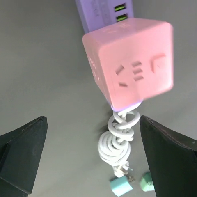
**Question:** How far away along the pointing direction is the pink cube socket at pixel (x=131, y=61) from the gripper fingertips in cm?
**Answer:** 2.4cm

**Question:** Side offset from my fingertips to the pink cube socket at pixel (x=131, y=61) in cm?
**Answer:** right: 3.1cm

